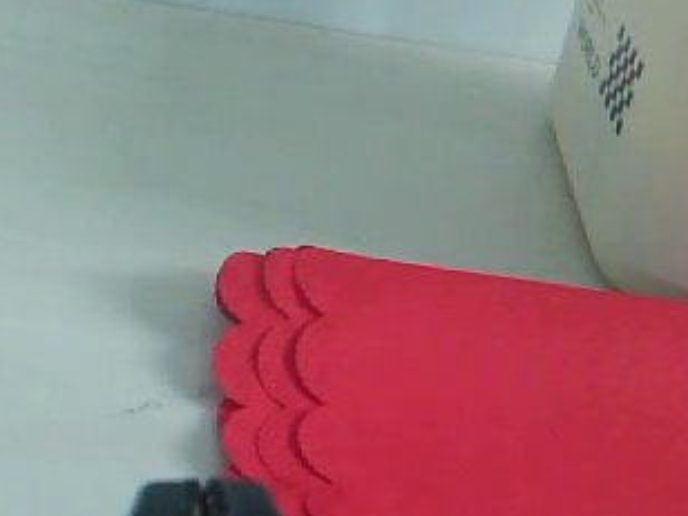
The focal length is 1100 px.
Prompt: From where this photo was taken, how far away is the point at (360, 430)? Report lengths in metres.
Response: 0.364 m.

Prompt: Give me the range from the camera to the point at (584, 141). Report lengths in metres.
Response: 0.531 m.

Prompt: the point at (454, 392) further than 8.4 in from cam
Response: Yes.

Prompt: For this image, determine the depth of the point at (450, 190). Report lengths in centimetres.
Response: 53.4 cm.

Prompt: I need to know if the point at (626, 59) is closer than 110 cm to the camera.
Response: Yes.

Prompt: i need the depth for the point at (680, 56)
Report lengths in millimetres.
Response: 443 mm.

